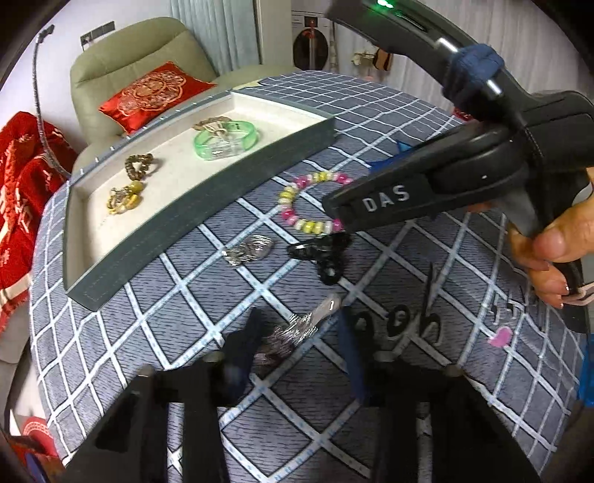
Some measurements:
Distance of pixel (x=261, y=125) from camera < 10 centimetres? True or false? false
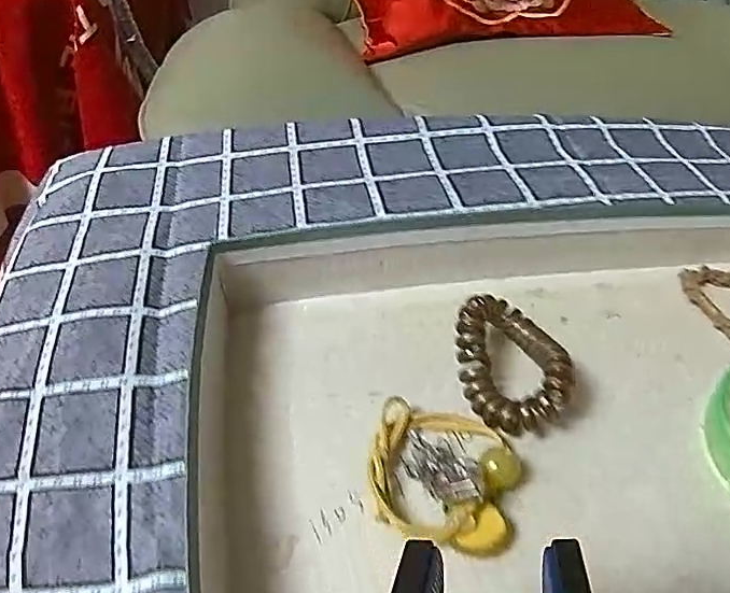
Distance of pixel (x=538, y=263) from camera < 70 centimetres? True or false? true
